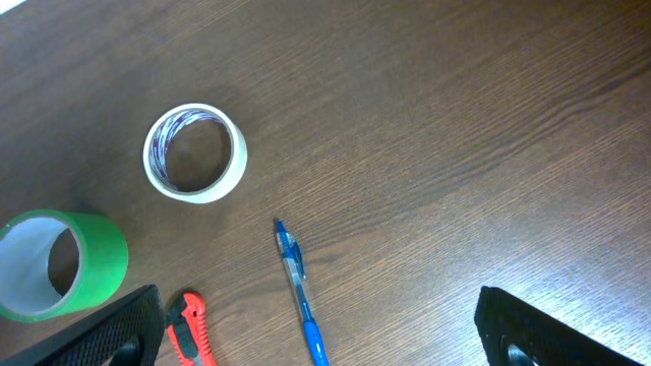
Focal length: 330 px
(1) Seen from the wrist camera, if the arm fetches the white tape roll at (193, 112) and brings it back to the gripper's starting point, is the trip out a move to the left?
Solution: yes
(2) For someone standing across from the camera and looking straight back at it, is the blue pen at (290, 250) to the right or left of the green tape roll at (33, 303)?
Solution: left
(3) Of left or right, which half of the picture lacks the white tape roll at (193, 112)?
Solution: right
(4) Moving rightward in the image from the red utility knife at (186, 314), is the gripper heading toward or away from the blue pen at (290, 250)?
Solution: toward
(5) If y coordinates were measured upward from the bottom edge of the photo, which of the white tape roll at (193, 112) or the red utility knife at (186, 314) would have the smaller y?
Solution: the red utility knife
